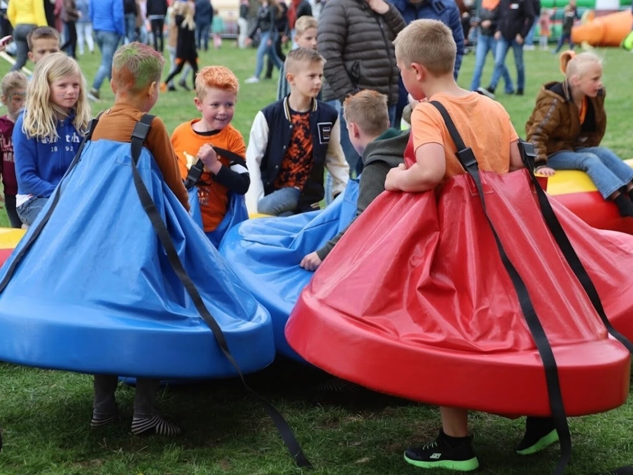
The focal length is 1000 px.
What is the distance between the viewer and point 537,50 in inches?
1103

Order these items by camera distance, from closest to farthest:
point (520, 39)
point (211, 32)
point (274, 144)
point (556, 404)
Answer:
point (556, 404)
point (274, 144)
point (520, 39)
point (211, 32)

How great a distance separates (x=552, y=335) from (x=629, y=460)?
3.00ft

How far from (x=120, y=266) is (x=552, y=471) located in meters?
1.88

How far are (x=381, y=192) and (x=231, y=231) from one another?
1205 millimetres

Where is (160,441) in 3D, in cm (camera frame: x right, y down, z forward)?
(-67, 87, 426)

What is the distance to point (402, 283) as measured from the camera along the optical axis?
3713 millimetres

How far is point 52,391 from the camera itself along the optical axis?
193 inches

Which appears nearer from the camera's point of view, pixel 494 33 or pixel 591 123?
pixel 591 123

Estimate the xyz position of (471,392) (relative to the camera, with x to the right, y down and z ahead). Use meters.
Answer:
(0.53, 0.53, 3.44)

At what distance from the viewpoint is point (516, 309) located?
360 cm

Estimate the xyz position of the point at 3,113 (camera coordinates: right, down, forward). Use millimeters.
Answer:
(-4323, -1712, 13720)

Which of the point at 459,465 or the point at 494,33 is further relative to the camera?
the point at 494,33

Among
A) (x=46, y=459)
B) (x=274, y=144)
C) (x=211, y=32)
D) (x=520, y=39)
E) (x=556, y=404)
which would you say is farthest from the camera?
(x=211, y=32)

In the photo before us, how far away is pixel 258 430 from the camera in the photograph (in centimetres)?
446

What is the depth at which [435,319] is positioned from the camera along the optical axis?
3595mm

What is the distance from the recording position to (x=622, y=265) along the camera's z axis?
4.45 meters

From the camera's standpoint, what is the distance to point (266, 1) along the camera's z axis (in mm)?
19971

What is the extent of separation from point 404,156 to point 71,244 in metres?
1.38

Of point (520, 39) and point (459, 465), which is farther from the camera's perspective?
point (520, 39)

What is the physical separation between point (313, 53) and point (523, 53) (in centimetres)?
2139

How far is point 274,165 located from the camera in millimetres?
6219

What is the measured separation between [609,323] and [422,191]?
0.90 m
